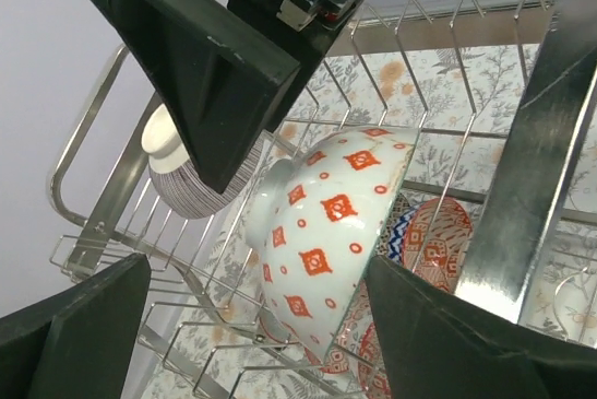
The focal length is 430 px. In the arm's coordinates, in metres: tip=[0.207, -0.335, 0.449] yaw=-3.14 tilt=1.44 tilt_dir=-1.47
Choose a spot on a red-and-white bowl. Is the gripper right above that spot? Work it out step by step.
Red-and-white bowl: pixel (324, 232)
Where the gripper would land: (497, 391)
Error right in the picture ~ 0.020 m (as if seen from straight overhead; perspective puts the point's pixel left of the landing spot)
Error up in the picture ~ 0.011 m
Picture right, in the arm's axes = (cos(yaw), sin(yaw)) = (cos(-3.14), sin(-3.14)) = (-1.000, -0.002)
Picture up, in the arm's axes = (-sin(yaw), cos(yaw)) = (0.002, -1.000)
Move = error right * picture right + error up * picture up = 0.020 * (-1.000, -0.002) + 0.011 * (0.002, -1.000) = (-0.020, -0.011) m
Goal = tip + move = (0.207, -0.335) + (-0.020, -0.011) = (0.187, -0.346) m
Length of the move = sqrt((-0.020)**2 + (-0.011)**2) = 0.023 m
Lined up (within 0.02 m)? 0.023 >= 0.02, so no
